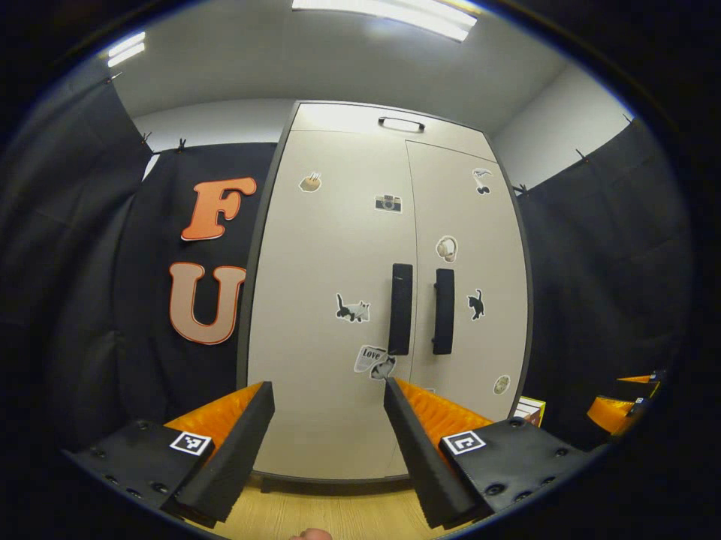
Query: Which one is more in the foreground, point <234, 351> or point <235, 401>?
Result: Point <235, 401>.
Query: Please estimate how far point <299, 316> lies from point <386, 295>.
Result: 13.7 centimeters.
Query: What's the distance to point <449, 256> from the camera position?
Result: 38.9 centimeters.
Query: Please tell me the depth of point <386, 295> as seen from the camera.
Result: 36.6 centimeters.
Query: I want to know how far point <299, 316> is from the camera.
Result: 34.3 centimeters.
Query: Give me the range from the camera to point <146, 382>.
Result: 59.0 centimeters.
Query: So how far away from us is point <162, 338> in this picture?
Result: 70.2 centimeters.
